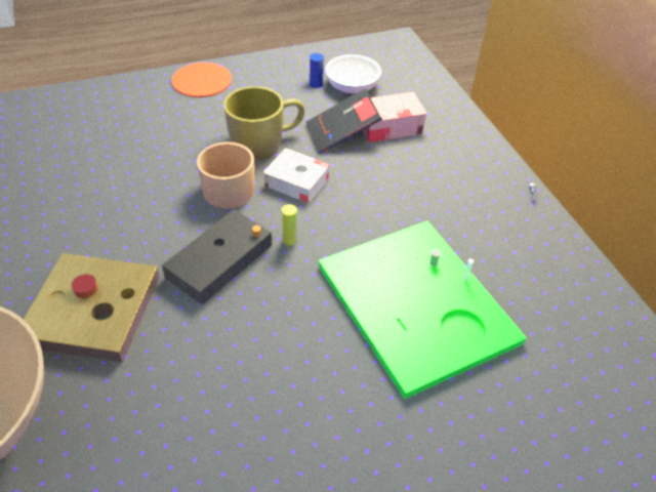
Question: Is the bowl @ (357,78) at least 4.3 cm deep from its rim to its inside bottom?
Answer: No.

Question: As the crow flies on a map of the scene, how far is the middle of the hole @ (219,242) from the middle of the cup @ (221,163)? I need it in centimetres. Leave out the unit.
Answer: 12.0

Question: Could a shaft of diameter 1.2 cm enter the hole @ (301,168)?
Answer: Yes.

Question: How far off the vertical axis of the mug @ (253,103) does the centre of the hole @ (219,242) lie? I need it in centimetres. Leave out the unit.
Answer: 22.4

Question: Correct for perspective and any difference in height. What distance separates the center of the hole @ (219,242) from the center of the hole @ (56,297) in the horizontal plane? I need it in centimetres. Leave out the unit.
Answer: 19.5

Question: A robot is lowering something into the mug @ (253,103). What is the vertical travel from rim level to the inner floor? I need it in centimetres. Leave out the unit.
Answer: 7.0

